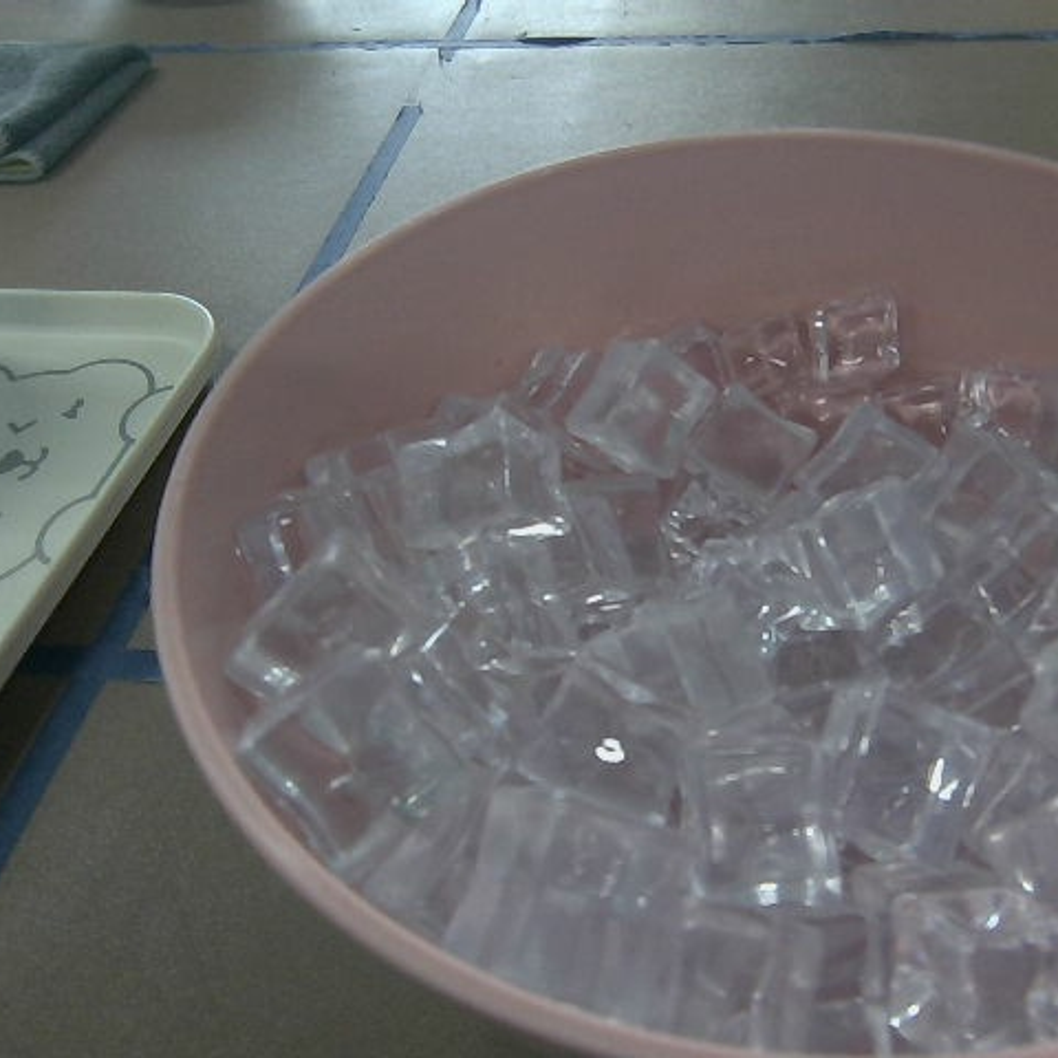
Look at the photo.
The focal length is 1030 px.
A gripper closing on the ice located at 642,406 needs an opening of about 2.6 cm.
